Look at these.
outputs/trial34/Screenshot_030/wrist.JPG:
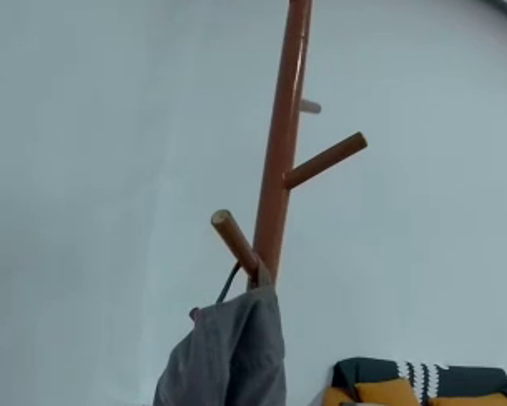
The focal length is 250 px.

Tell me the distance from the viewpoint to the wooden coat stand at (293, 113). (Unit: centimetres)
about 29.0 cm
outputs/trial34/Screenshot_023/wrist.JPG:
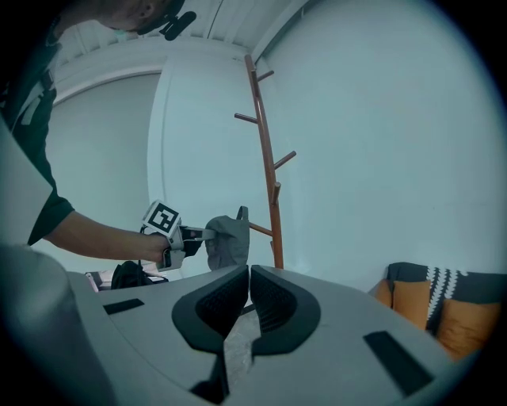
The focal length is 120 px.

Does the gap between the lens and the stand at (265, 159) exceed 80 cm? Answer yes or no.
no
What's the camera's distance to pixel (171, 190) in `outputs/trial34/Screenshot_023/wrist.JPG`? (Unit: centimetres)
about 62.8 cm
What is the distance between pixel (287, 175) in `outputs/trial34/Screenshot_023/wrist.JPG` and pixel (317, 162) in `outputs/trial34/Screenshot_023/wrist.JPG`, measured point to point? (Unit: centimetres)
about 25.8 cm
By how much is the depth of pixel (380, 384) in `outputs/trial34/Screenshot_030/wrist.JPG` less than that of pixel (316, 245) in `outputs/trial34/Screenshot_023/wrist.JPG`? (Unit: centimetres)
19.9 cm
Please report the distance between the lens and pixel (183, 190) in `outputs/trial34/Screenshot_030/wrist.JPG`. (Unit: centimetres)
about 78.0 cm
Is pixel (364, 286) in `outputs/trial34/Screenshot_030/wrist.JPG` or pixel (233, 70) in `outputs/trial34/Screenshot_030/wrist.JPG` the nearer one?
pixel (364, 286) in `outputs/trial34/Screenshot_030/wrist.JPG`
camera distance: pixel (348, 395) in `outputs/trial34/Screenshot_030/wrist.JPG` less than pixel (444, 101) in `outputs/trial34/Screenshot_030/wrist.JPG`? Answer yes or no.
yes
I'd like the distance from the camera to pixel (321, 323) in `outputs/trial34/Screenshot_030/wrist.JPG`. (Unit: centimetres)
about 71.0 cm
